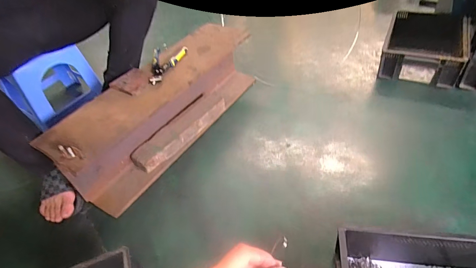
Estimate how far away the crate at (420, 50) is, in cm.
112.1
